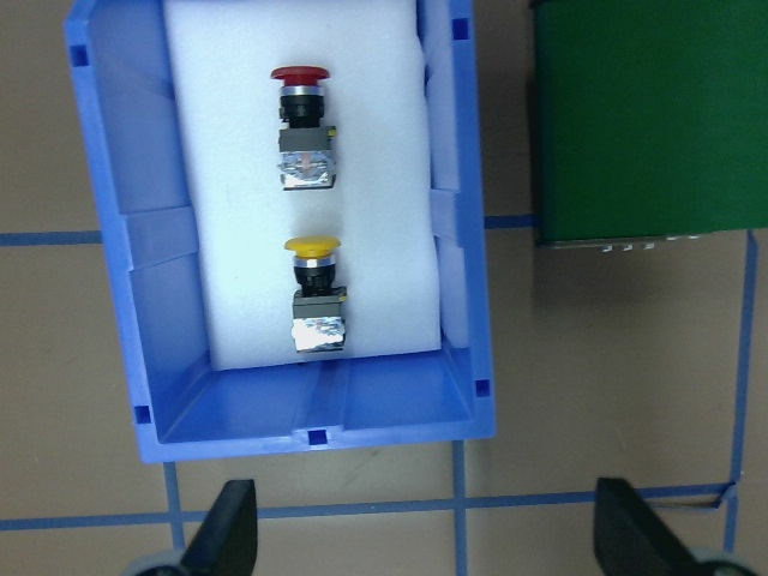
Which answer, left or right, is the true side of the gripper where the white foam sits in the camera view?
left

Should a person facing the camera turn right to look at the white foam?
yes

If you slide a card upward over the picture from the bottom, which of the yellow-capped button at 307,246 or the white foam disappears later?
the white foam

In a y-up frame laid over the photo, is the y component of the offset vector from the white foam toward the yellow-capped button at 307,246 negative or positive?
negative

